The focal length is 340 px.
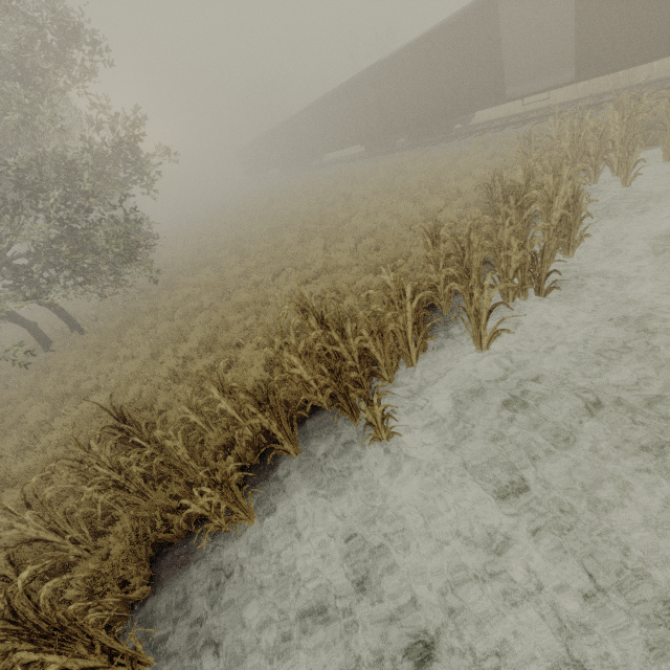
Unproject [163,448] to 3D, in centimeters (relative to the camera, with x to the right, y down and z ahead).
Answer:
(-246, 163, 482)

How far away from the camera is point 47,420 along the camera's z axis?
354 inches

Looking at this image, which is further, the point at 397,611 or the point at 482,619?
the point at 397,611

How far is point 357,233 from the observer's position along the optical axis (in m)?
11.6

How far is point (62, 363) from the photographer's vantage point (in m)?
12.2

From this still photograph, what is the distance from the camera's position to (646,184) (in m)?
8.36

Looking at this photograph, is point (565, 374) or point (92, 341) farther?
point (92, 341)

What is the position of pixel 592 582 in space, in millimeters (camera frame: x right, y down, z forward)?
(2421, 2333, 3156)

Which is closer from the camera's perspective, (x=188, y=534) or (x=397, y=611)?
(x=397, y=611)

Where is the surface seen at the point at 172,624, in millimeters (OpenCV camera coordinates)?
(-1940, 3449, 3992)

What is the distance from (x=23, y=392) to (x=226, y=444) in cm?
1049

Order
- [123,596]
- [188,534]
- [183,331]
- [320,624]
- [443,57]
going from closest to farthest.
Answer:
[320,624]
[123,596]
[188,534]
[183,331]
[443,57]

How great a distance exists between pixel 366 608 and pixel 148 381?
7.24 meters

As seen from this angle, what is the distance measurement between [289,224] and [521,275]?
1346cm

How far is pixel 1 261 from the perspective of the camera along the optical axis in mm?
12875

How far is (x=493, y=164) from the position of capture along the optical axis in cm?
1227

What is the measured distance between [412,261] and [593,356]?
14.8 ft

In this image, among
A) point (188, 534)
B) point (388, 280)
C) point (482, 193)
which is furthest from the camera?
point (482, 193)

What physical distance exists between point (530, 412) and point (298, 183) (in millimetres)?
28686

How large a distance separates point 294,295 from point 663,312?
302 inches

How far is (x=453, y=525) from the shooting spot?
12.8 ft

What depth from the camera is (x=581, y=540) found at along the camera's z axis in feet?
11.2

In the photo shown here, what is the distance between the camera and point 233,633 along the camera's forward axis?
12.3 feet
